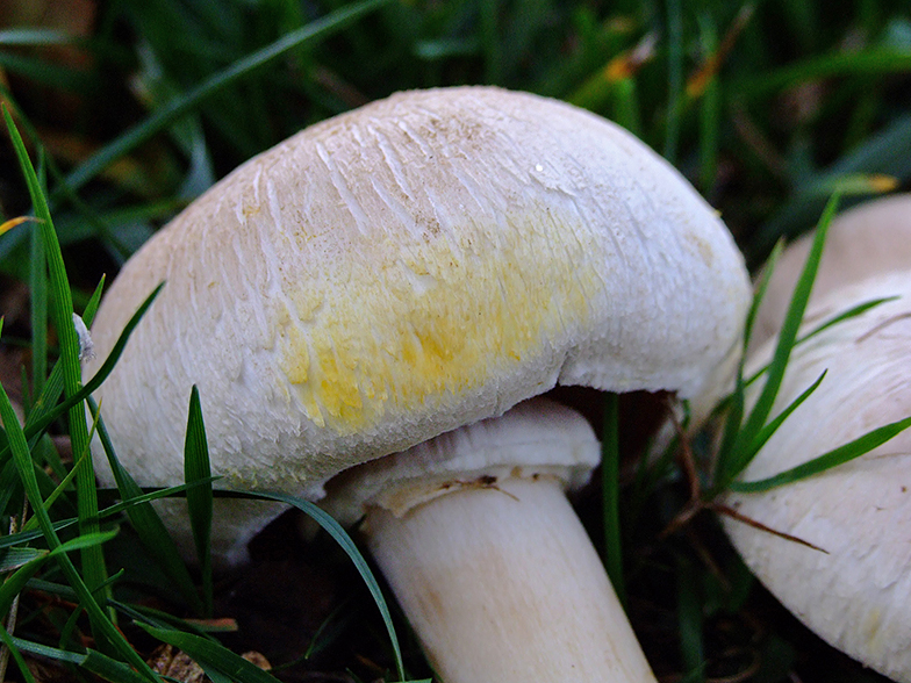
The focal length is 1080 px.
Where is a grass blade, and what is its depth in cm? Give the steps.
Position in the image: (786, 339)
Endpoints: (734, 474), (837, 195)
Size in pixels = sqrt((837 - 734)^2 + (474 - 195)^2) = 297 px
Real size: about 4.4 cm
Depth = focal length * real size / size in pixels = 1080 * 4.4 / 297 = 16.0 cm
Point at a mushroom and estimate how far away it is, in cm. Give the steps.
Position in the image: (429, 343)
Endpoints: (90, 361), (740, 329)
Size in pixels = sqrt((740 - 90)^2 + (361 - 329)^2) = 651 px
Real size: about 8.3 cm
Depth = focal length * real size / size in pixels = 1080 * 8.3 / 651 = 13.8 cm
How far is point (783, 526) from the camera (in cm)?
15.0
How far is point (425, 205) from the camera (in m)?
0.133
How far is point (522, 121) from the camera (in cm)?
14.5
